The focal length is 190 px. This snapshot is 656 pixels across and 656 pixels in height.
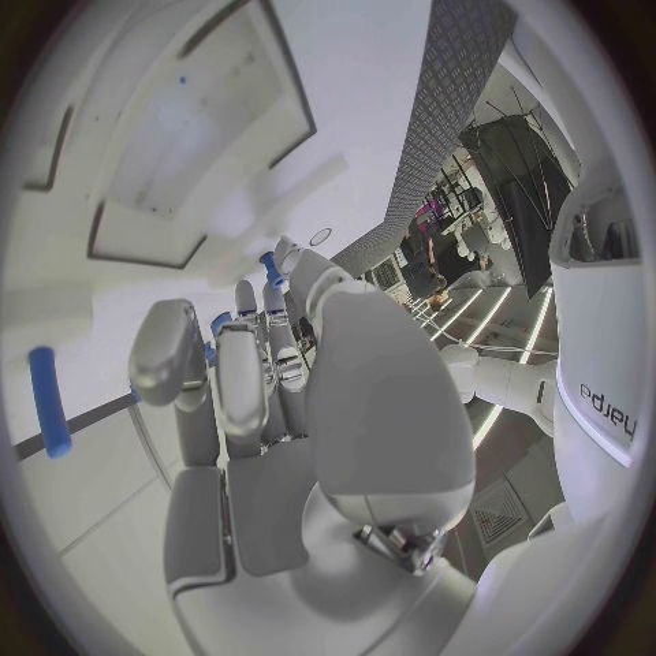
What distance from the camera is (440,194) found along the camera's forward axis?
7.268 ft

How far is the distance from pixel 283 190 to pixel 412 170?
0.465ft

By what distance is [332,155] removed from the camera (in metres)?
0.082

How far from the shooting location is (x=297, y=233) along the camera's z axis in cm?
12.9

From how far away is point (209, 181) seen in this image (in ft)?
0.144

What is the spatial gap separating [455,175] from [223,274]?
3391 mm

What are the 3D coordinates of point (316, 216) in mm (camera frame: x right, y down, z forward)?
(-4, -66, 127)

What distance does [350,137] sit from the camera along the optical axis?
76mm

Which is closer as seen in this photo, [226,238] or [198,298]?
[226,238]

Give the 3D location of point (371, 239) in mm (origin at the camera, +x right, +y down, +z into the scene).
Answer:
(86, -121, 297)

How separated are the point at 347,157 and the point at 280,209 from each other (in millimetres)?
47

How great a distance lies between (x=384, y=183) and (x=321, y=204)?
7.2 centimetres

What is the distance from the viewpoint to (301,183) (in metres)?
0.088

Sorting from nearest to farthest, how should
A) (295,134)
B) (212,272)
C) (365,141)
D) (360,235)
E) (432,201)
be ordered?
(295,134) → (365,141) → (212,272) → (360,235) → (432,201)

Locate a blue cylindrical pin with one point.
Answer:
(49, 399)

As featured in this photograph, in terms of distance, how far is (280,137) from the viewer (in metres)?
0.044

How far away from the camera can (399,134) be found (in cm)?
8.7

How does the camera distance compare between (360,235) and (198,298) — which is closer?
(198,298)
